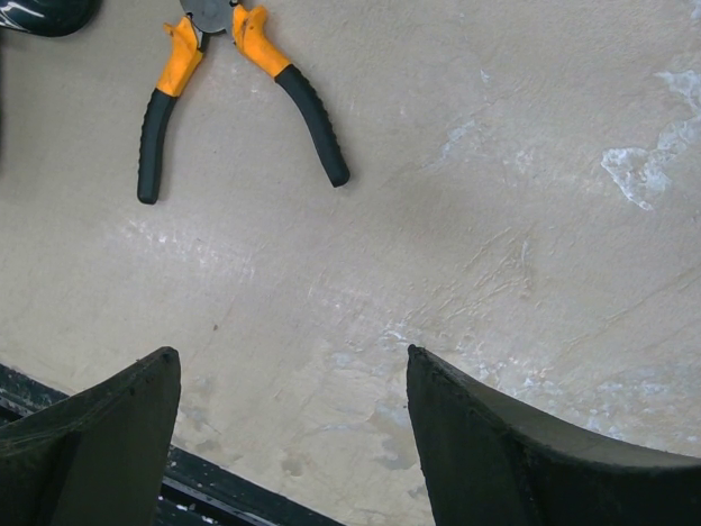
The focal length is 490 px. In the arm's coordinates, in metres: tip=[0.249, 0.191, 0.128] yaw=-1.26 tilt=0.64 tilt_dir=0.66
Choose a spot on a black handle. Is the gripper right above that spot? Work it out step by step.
Black handle: at (290, 79)
Where the gripper would land: (347, 280)
Offset right in the image ≈ -0.026 m
Offset up in the image ≈ 0.098 m
Image right, in the arm's axes = (cos(yaw), sin(yaw)) = (cos(-1.26), sin(-1.26)) = (0.306, -0.952)
Image up, in the arm's axes = (-sin(yaw), cos(yaw)) = (0.952, 0.306)
Move = offset right * image right + offset up * image up = -0.026 * (0.306, -0.952) + 0.098 * (0.952, 0.306) = (0.085, 0.055) m
Target = tip + move = (0.249, 0.191) + (0.085, 0.055) = (0.334, 0.246) m
Distance to move = sqrt(0.085^2 + 0.055^2) = 0.101 m
Lined up (within 0.02 m)? 0.101 >= 0.02, so no
